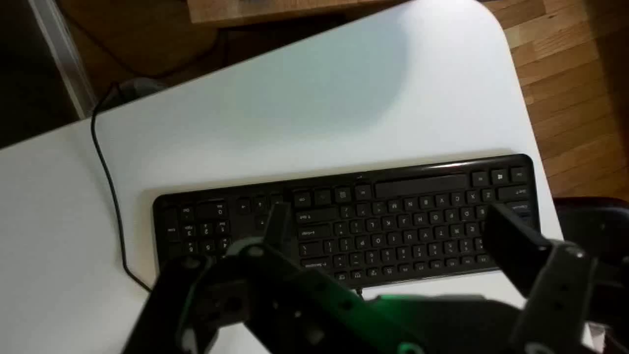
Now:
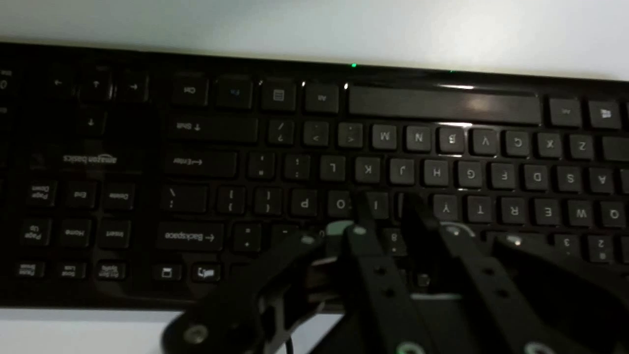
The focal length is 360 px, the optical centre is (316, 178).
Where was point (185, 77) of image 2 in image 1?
[298, 192]
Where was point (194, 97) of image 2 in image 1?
[304, 202]
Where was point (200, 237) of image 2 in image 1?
[320, 264]
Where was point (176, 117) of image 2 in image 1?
[299, 213]
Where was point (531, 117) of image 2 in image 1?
[463, 184]
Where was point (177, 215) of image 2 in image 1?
[307, 256]
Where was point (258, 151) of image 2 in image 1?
[337, 222]
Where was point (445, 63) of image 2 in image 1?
[420, 157]
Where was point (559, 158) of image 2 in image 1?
[478, 202]
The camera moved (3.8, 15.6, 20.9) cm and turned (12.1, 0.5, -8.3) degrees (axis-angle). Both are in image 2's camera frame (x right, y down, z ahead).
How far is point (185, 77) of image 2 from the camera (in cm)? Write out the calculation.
Match in image 1: (298, 192)
Lens distortion: small
Without the rotation = (298, 192) rotated by (-12.1, -0.5, 8.3) degrees = (287, 267)
Shift in y = 267 − 77 = 190 px
Pixels from centre = 267 − 178 = 89 px
Depth = (focal length × move down − pixels from centre × move ahead) ÷ shift = (360 × 15.6 − 89 × 20.9) ÷ 190 = (5616 − 1860.1) ÷ 190 = 3755.9 ÷ 190 = 19.8 cm
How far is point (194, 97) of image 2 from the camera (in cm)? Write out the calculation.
Match in image 1: (304, 202)
Lens distortion: small
Without the rotation = (304, 202) rotated by (-12.1, -0.5, 8.3) degrees = (291, 278)
Shift in y = 278 − 97 = 181 px
Pixels from centre = 278 − 178 = 100 px
Depth = (focal length × move down − pixels from centre × move ahead) ÷ shift = (360 × 15.6 − 100 × 20.9) ÷ 181 = (5616 − 2090) ÷ 181 = 3526 ÷ 181 = 19.5 cm
